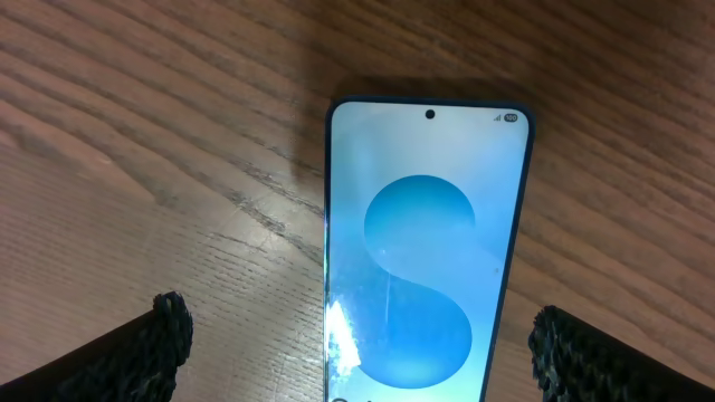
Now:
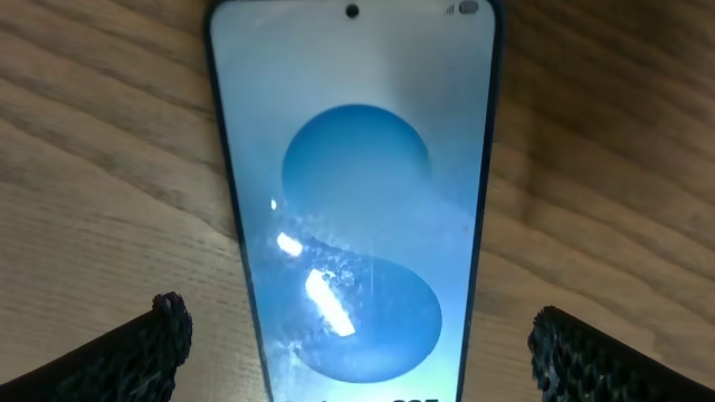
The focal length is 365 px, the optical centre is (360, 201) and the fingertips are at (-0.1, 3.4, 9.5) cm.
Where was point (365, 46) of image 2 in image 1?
[436, 137]
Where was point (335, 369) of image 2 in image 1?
[383, 374]
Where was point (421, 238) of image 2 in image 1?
[462, 276]
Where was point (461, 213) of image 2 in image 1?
[494, 260]
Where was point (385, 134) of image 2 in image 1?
[444, 197]
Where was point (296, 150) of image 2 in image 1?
[378, 202]
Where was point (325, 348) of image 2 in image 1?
[376, 356]
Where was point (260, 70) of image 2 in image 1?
[362, 147]
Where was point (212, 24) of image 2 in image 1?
[334, 114]
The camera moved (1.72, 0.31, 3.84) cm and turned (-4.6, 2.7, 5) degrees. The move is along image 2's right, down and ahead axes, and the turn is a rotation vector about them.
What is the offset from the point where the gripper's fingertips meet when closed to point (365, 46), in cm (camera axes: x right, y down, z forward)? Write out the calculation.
In image 1: (436, 137)
Lens distortion: small
Without the rotation = (436, 137) rotated by (4.6, -2.7, -5) degrees = (412, 101)
Disparity in y = 101 - 46 = 55 px
Pixels from centre = 101 - 201 = -100 px
Depth = (focal length * move down - pixels from centre * move ahead) / disparity = (365 * 0.31 - (-100) * 3.84) / 55 = (113.15 - (-384)) / 55 = 497.15 / 55 = 9.0 cm
Right of the camera = (x - centre x) * depth / focal length = (365 - 360) * 9.0 / 365 = 0.1 cm
Down from the camera = (y - centre y) * depth / focal length = (46 - 201) * 9.0 / 365 = -3.8 cm
Offset = (right, down, depth) - fingertips = (0.1, -3.8, 9.0) - (-0.1, 3.4, 9.5) = (0.2, -7.2, -0.5) cm
Between the fingers? no
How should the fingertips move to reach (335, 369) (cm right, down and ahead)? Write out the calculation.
In image 1: (383, 374)
Lens distortion: small
Without the rotation = (383, 374) rotated by (4.6, -2.7, -5) degrees = (378, 337)
Disparity in x = 378 - 335 = 43 px
Pixels from centre = 378 - 360 = 18 px
Depth = (focal length * move right - pixels from centre * move ahead) / disparity = (365 * 1.72 - 18 * 3.84) / 43 = (627.8 - 69.12) / 43 = 558.68 / 43 = 13.0 cm
Right of the camera = (x - centre x) * depth / focal length = (335 - 360) * 13.0 / 365 = -0.9 cm
Down from the camera = (y - centre y) * depth / focal length = (369 - 201) * 13.0 / 365 = 6.0 cm
Offset = (right, down, depth) - fingertips = (-0.9, 6.0, 13.0) - (-0.1, 3.4, 9.5) = (-0.8, 2.6, 3.5) cm
Between the fingers? no
